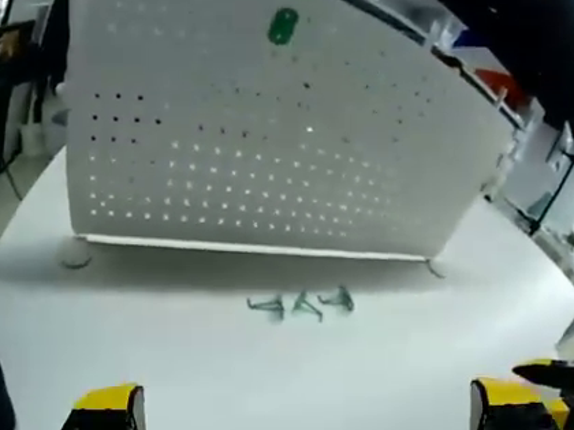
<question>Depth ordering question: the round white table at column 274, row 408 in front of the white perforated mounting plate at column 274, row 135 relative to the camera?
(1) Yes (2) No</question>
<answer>1</answer>
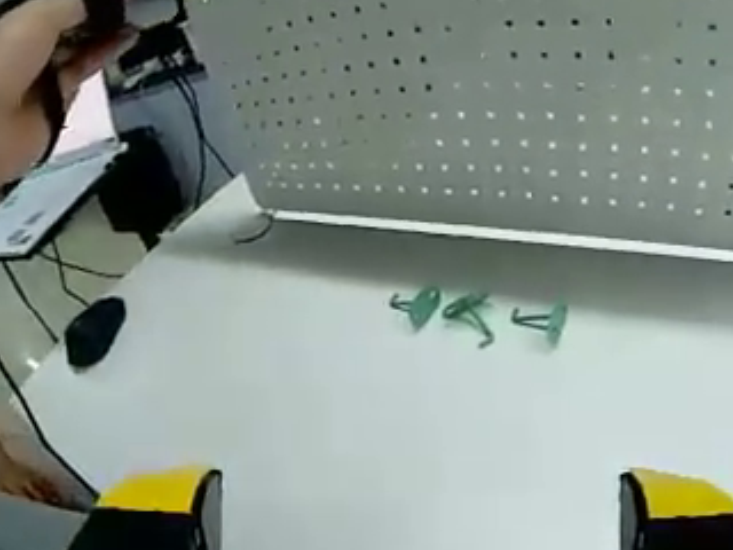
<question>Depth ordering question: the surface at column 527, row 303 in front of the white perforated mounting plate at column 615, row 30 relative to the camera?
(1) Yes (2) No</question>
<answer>2</answer>
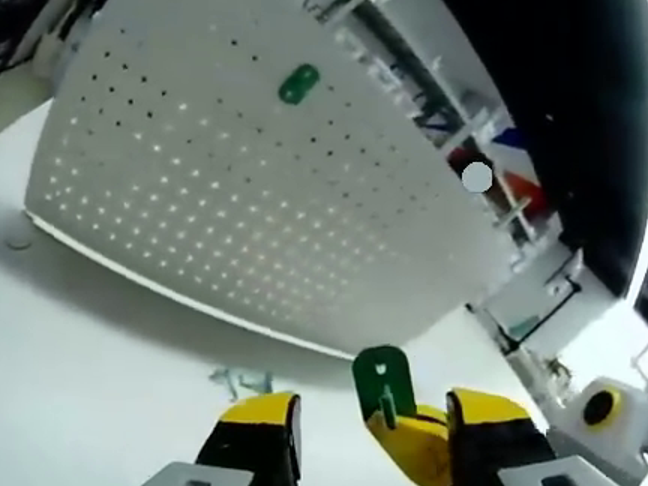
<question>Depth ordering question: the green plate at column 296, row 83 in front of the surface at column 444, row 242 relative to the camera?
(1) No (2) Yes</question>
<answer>2</answer>
